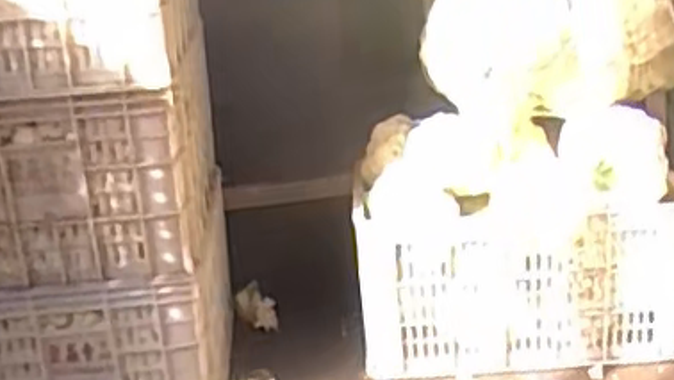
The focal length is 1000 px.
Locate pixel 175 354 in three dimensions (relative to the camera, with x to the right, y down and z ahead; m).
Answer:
(-0.220, 0.225, 1.389)

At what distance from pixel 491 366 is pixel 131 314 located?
59.5 centimetres

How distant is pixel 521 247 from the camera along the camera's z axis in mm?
1535

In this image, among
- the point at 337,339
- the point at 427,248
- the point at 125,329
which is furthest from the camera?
the point at 337,339

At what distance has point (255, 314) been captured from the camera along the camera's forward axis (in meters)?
1.796

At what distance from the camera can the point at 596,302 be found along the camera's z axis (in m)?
1.576

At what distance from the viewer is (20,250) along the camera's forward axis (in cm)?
134.6

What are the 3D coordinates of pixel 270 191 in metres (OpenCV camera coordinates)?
(-0.121, 0.004, 1.842)

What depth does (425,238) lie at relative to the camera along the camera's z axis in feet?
5.119

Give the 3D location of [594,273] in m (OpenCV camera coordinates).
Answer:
(0.405, 0.132, 1.549)

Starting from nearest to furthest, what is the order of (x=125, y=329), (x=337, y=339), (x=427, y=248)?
(x=125, y=329), (x=427, y=248), (x=337, y=339)

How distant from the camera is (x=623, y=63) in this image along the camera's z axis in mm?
1598

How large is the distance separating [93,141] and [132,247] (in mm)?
146

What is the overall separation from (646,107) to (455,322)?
49.7 centimetres

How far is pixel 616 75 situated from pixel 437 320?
0.497 metres

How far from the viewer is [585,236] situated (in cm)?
151.8

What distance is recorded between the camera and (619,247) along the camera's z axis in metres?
1.531

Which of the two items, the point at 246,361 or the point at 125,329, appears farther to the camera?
the point at 246,361

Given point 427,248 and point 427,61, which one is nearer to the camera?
point 427,248

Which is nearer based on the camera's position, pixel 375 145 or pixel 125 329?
pixel 125 329

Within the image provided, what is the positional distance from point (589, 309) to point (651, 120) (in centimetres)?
36.1

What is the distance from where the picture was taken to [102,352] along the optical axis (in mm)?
1389

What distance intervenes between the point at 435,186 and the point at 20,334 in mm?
664
